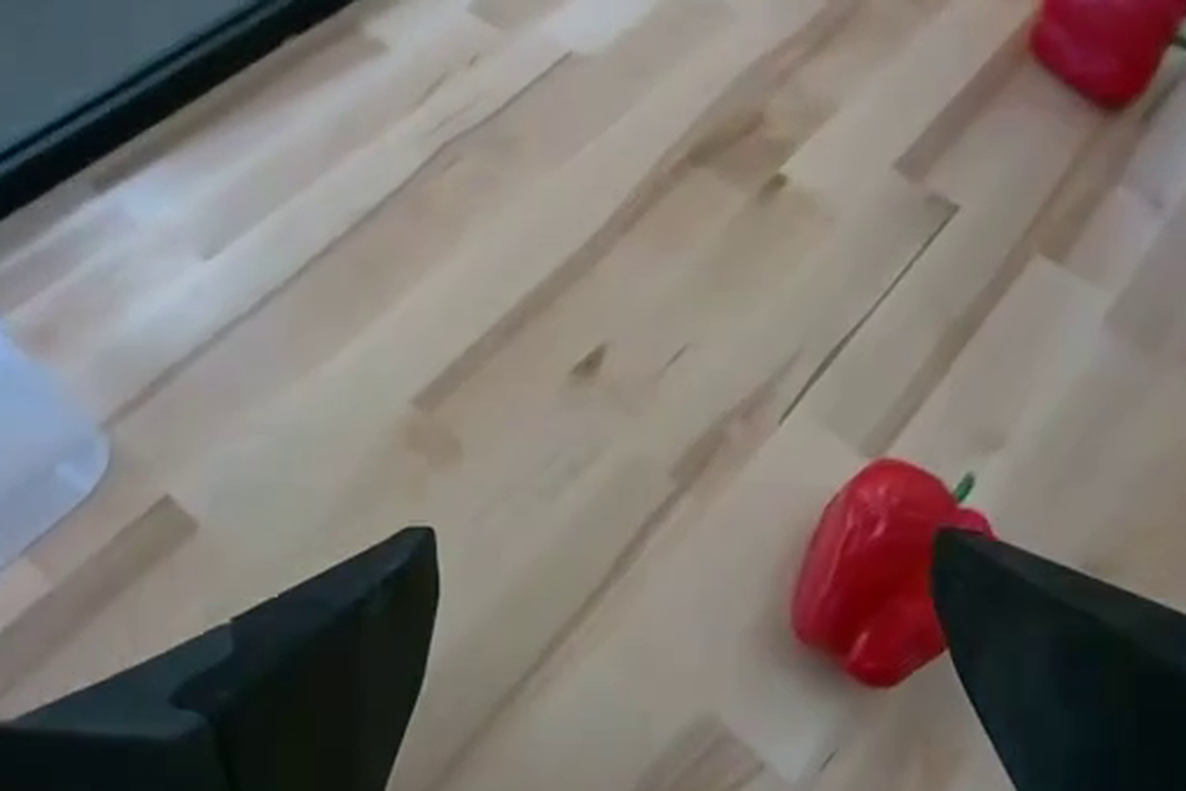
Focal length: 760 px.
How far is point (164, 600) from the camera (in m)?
0.30
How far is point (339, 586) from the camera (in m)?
0.09
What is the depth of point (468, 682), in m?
0.29
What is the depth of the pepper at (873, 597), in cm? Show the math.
Actual size ≈ 7.6 cm
Opposite edges: (839, 671), (931, 475)
Apparent size = √((931 - 839)² + (671 - 475)²) = 217 px
Distance = focal length · actual size / apparent size = 760 · 7.6 / 217 = 26.6 cm
